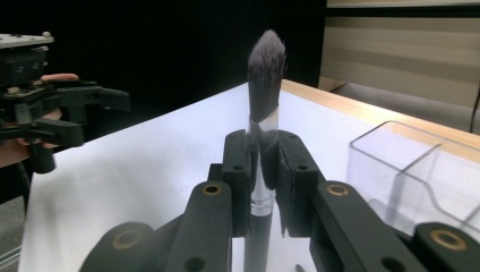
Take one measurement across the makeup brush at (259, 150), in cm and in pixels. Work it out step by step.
Actual span ≈ 1.0 cm
Opposite edges: (249, 150), (277, 151)
Apparent span = √((277 - 249)² + (151 - 150)²) = 28 px
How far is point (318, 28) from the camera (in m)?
1.231
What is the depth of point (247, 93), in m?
0.582
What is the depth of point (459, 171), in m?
0.193
